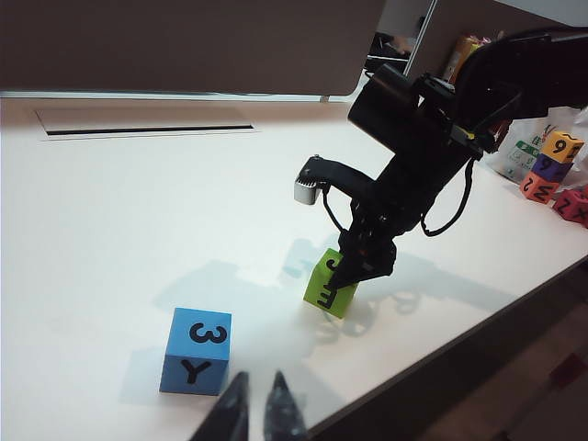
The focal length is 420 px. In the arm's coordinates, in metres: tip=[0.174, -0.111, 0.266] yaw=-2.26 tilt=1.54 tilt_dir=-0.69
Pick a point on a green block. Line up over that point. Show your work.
Green block: pixel (335, 300)
Spot straight below the gripper: below the picture
Gap right in the picture ~ 0.098 m
Gap up in the picture ~ 0.307 m
Picture right, in the arm's axes = (cos(yaw), sin(yaw)) = (cos(-2.26), sin(-2.26)) = (-0.636, -0.772)
Picture up, in the arm's axes = (-sin(yaw), cos(yaw)) = (0.772, -0.636)
Move = gap right * picture right + gap up * picture up = 0.098 * (-0.636, -0.772) + 0.307 * (0.772, -0.636) = (0.175, -0.271) m
Goal = tip + move = (0.174, -0.111) + (0.175, -0.271) = (0.349, -0.382) m
Length of the move = sqrt(0.175**2 + (-0.271)**2) = 0.323 m
Lined up to begin with (within 0.02 m)? 0.323 >= 0.02, so no
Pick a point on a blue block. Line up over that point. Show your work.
Blue block: pixel (198, 344)
Spot straight below the gripper: below the picture
Gap right in the picture ~ -0.037 m
Gap up in the picture ~ 0.187 m
Picture right, in the arm's axes = (cos(yaw), sin(yaw)) = (cos(-2.26), sin(-2.26)) = (-0.636, -0.772)
Picture up, in the arm's axes = (-sin(yaw), cos(yaw)) = (0.772, -0.636)
Move = gap right * picture right + gap up * picture up = -0.037 * (-0.636, -0.772) + 0.187 * (0.772, -0.636) = (0.168, -0.090) m
Goal = tip + move = (0.174, -0.111) + (0.168, -0.090) = (0.342, -0.201) m
Length of the move = sqrt(0.168**2 + (-0.090)**2) = 0.191 m
Lined up to begin with (within 0.02 m)? 0.191 >= 0.02, so no
